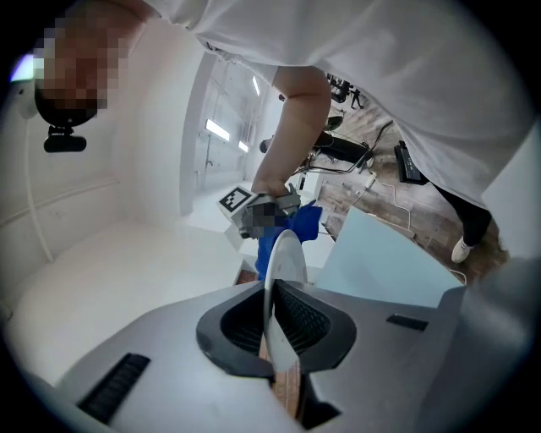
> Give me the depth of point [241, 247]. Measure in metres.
1.152 metres, roughly.
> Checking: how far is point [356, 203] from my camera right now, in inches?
Approximately 68.8 inches.
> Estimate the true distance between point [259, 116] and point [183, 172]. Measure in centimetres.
496.5 centimetres or so.
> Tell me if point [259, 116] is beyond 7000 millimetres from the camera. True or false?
false
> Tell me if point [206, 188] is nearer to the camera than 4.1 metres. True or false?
true
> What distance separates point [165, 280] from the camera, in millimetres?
Depth: 673 millimetres.
